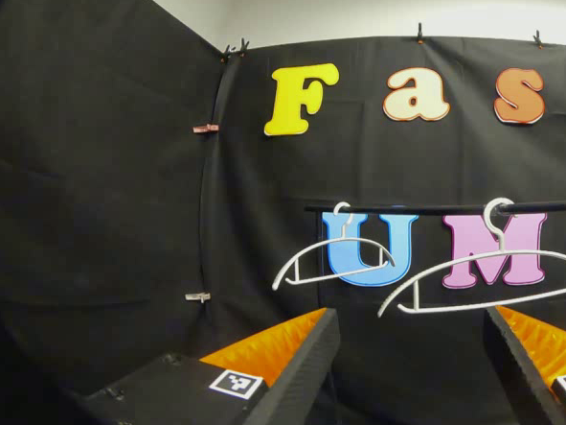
Who's closer to the camera, pixel x=207, y=113 or pixel x=550, y=128?
Answer:
pixel x=550, y=128
distance from camera to pixel x=230, y=113?
Answer:
about 1303 millimetres
What's farther from the viewpoint: pixel x=435, y=241 or pixel x=267, y=20?
Answer:
pixel x=267, y=20
Say whether pixel x=472, y=181 sits closer to the lens than pixel x=492, y=21 does.
Answer:
yes
Say how far pixel x=207, y=113 is from pixel x=435, y=241.
Answer:
about 1114 millimetres
What's the distance between pixel x=230, y=113 and pixel x=492, y=21?
Answer:
about 1588 millimetres
